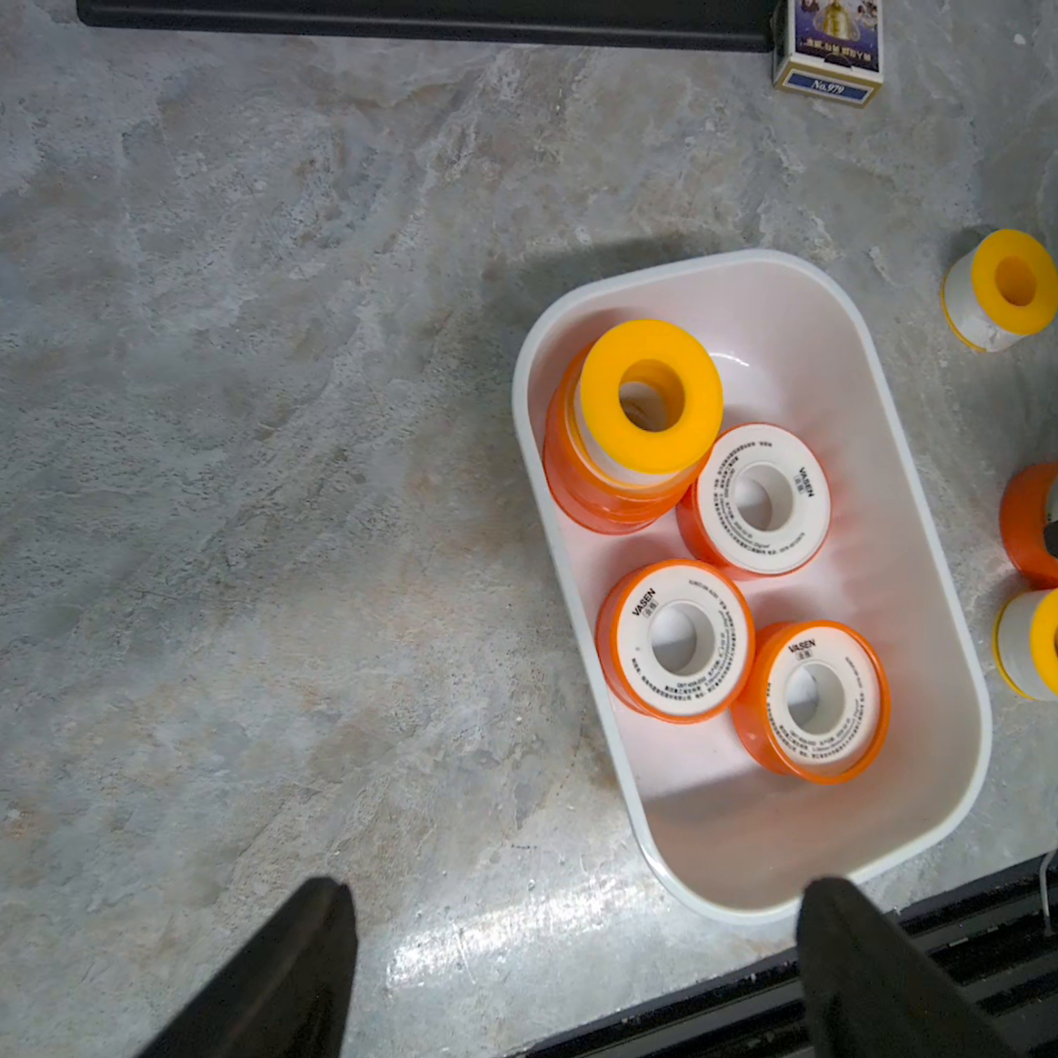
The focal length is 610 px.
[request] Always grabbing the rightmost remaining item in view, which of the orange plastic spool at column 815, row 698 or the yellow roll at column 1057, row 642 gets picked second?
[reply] The orange plastic spool
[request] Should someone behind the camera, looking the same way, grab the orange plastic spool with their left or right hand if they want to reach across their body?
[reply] Left
